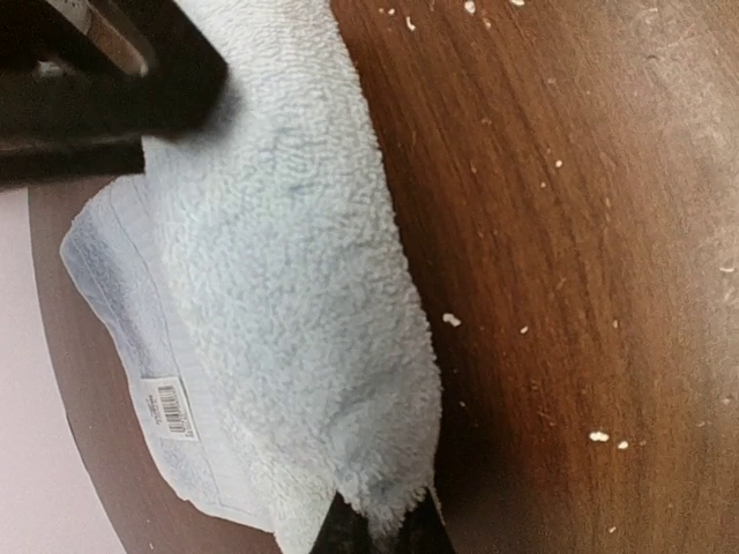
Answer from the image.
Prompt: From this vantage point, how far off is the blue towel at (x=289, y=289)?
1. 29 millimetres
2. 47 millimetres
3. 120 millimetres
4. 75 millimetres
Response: 4

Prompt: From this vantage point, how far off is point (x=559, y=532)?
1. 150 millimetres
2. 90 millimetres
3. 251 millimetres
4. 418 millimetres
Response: 2

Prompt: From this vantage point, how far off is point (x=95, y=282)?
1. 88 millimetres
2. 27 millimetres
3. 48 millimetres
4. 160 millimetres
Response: 4

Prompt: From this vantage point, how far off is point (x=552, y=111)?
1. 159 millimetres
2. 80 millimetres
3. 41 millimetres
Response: 2

